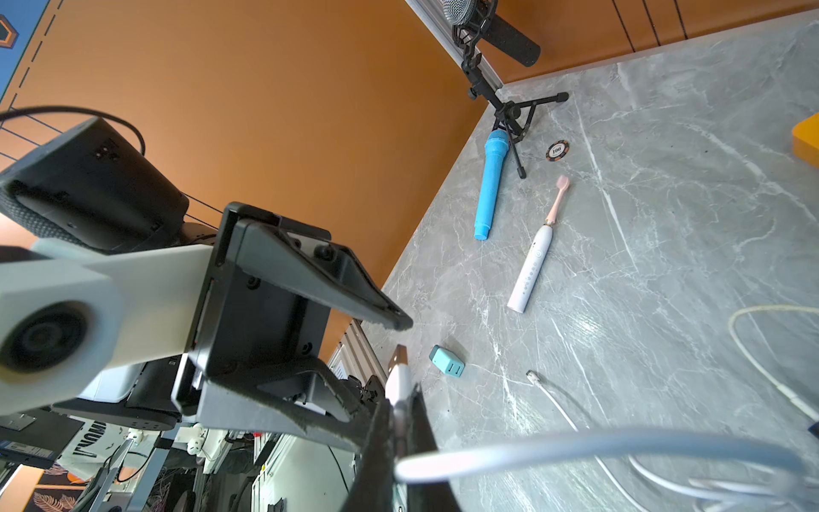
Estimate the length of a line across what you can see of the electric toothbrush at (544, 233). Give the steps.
Actual size ≈ 21.7 cm
Edges: (514, 310), (567, 177)
Size in pixels = √((567 - 514)² + (310 - 177)²) = 143 px
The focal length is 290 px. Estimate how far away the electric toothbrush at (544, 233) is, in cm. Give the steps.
Depth = focal length · actual size / size in pixels = 290 · 21.7 / 143 = 44.0 cm
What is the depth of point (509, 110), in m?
0.538
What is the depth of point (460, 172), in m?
0.730
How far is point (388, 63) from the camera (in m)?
0.683
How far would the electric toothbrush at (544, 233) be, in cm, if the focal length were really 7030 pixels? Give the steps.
Depth = focal length · actual size / size in pixels = 7030 · 21.7 / 143 = 1066.8 cm
